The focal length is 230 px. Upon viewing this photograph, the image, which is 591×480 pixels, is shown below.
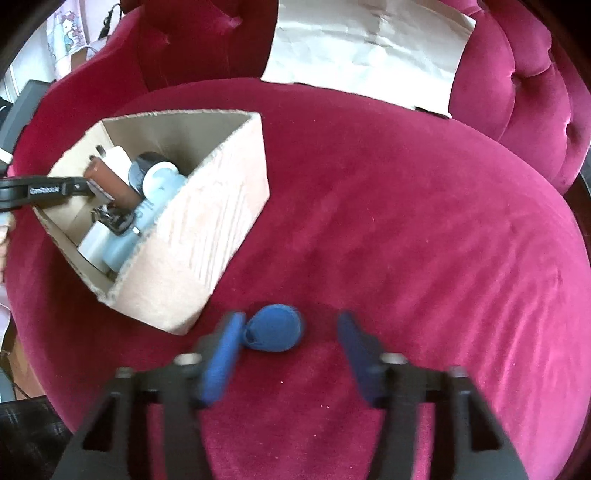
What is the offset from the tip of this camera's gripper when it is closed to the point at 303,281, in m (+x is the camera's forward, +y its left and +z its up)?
(0.001, -0.005, 0.021)

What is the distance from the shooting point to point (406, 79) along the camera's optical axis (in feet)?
0.799

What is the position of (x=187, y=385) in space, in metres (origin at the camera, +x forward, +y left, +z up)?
(0.061, 0.035, -0.044)

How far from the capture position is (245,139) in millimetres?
105

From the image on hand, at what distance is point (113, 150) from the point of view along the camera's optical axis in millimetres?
134

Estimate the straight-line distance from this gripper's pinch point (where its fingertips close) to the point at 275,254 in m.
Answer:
0.039

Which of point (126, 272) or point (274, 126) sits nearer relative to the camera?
point (126, 272)

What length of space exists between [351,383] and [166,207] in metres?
0.118

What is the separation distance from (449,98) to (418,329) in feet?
1.257

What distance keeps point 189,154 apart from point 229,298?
0.113 m

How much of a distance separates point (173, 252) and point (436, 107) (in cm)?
39.3

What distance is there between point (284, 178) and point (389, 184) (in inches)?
3.33

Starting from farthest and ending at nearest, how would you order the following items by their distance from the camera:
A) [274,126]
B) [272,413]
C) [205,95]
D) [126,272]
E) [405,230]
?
[205,95], [274,126], [405,230], [272,413], [126,272]

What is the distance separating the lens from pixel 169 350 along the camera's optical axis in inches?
4.39

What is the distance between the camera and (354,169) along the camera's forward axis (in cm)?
17.4

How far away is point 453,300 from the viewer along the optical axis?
116 mm

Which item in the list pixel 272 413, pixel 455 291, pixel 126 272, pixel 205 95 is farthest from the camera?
pixel 205 95

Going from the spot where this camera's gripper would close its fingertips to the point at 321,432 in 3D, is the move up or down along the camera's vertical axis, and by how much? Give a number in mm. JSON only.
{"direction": "down", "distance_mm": 55}

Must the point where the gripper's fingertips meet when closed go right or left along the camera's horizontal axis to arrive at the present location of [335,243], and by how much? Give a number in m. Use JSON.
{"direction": "right", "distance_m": 0.027}

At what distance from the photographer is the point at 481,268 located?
0.124m

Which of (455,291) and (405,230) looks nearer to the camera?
(455,291)

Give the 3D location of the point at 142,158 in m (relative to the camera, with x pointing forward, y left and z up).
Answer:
(0.143, 0.121, 0.078)

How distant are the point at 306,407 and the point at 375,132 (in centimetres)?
24.8

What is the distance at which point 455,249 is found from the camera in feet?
0.438

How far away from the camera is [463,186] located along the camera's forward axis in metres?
0.165

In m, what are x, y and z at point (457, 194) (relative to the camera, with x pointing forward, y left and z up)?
(0.160, -0.151, 0.054)

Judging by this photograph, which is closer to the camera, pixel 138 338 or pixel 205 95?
pixel 138 338
